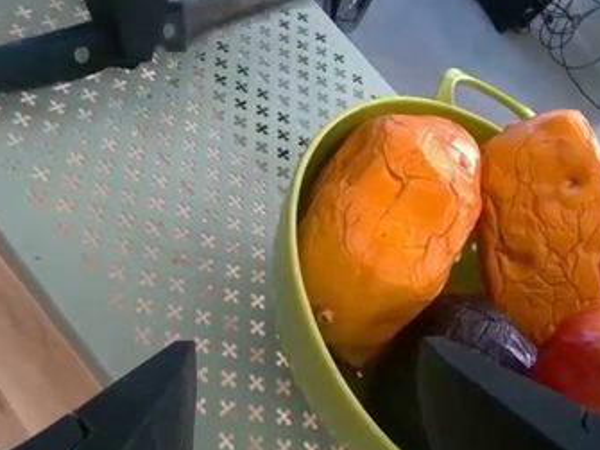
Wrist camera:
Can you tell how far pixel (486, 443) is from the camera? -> roughly 8.0 cm
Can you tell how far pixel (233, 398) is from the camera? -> roughly 20.8 cm
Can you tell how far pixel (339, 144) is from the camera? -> roughly 20.5 cm
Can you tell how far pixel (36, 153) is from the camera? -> roughly 21.9 cm
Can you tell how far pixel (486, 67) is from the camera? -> roughly 239.2 cm
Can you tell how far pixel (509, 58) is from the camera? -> roughly 251.5 cm
